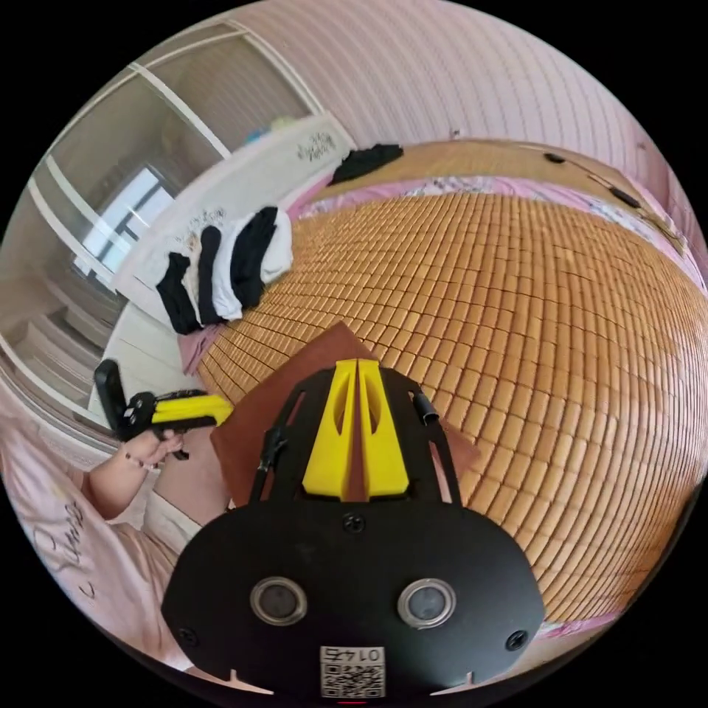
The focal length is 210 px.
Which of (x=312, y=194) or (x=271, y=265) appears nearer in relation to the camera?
(x=271, y=265)

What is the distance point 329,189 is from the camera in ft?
3.443

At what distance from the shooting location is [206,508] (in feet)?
1.021

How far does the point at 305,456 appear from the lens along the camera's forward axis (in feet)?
0.220

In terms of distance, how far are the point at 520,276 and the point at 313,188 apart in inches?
57.73

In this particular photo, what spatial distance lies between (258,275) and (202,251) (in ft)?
0.709

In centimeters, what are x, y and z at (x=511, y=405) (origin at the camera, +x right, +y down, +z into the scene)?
(20.2, 5.6, 21.8)

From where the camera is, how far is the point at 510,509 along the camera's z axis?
0.162 m

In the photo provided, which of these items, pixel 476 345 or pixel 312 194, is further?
pixel 312 194

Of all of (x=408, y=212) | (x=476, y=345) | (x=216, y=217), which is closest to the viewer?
(x=476, y=345)

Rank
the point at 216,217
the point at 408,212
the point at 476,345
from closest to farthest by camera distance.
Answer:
1. the point at 476,345
2. the point at 408,212
3. the point at 216,217

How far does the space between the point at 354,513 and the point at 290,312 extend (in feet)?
1.726

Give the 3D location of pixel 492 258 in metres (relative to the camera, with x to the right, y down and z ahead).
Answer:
(0.271, -0.202, 0.324)

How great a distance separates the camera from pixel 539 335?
9.13 inches

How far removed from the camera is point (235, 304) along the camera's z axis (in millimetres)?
561

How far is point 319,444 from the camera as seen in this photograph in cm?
7.1

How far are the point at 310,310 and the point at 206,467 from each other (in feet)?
1.497

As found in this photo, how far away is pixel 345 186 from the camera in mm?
947

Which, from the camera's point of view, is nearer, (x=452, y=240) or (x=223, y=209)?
(x=452, y=240)

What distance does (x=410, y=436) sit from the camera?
7.3 cm

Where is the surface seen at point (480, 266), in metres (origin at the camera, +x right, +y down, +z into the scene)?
(0.245, -0.183, 0.333)

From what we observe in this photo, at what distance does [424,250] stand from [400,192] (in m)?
0.448

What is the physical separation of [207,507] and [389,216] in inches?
35.94
